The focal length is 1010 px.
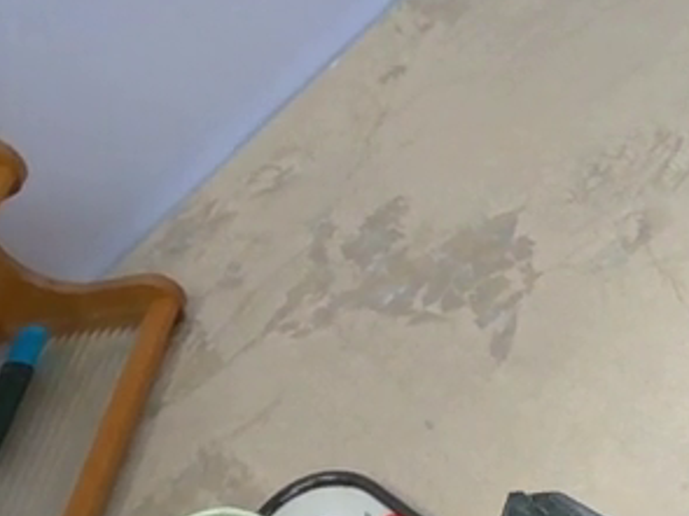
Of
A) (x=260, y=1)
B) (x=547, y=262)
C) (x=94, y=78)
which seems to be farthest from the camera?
(x=260, y=1)

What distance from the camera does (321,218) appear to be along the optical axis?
706mm

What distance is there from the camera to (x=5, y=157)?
1.985 ft

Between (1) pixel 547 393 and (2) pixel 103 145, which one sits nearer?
(1) pixel 547 393

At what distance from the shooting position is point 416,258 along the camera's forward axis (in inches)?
25.06

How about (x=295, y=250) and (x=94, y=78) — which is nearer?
(x=295, y=250)

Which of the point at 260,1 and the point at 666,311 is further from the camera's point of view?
the point at 260,1

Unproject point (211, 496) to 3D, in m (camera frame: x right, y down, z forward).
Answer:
(-0.078, 0.138, 0.566)

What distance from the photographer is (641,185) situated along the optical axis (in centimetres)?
60.2

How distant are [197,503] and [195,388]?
0.294 feet

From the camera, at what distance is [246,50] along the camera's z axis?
826mm

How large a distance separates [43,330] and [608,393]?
394 millimetres

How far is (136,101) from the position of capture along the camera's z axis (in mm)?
779

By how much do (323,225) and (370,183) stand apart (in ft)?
0.15

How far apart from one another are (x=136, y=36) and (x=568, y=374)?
42.5 centimetres

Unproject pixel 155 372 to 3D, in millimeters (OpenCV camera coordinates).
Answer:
(-128, 77, 662)

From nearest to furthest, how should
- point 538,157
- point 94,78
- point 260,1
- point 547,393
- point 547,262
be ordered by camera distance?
1. point 547,393
2. point 547,262
3. point 538,157
4. point 94,78
5. point 260,1

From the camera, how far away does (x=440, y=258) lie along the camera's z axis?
0.63 m

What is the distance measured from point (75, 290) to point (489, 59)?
0.34 m

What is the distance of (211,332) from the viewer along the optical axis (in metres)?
0.67

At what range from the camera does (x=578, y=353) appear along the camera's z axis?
53.5 cm

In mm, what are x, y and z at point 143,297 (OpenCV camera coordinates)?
(-139, 28, 680)

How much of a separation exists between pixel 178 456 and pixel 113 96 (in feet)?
0.99
